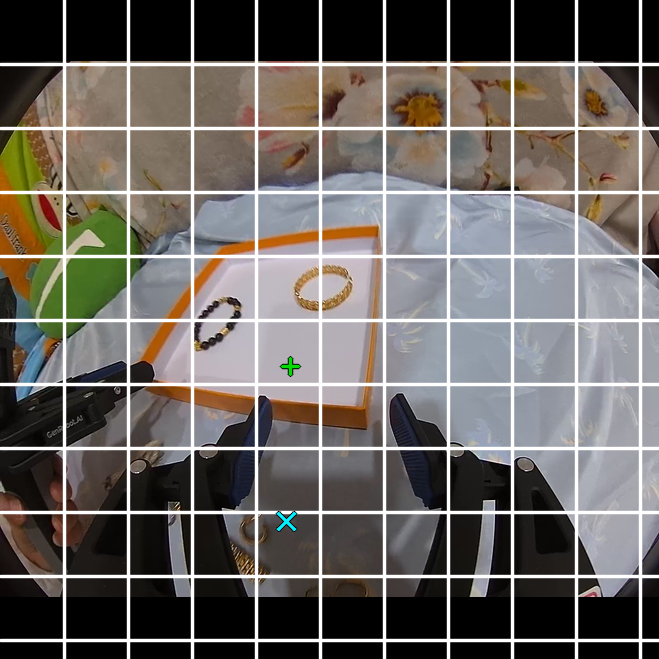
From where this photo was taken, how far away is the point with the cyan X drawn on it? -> 11.7 cm.
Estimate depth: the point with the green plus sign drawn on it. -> 19.5 cm.
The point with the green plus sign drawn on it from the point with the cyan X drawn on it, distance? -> 11.4 cm.
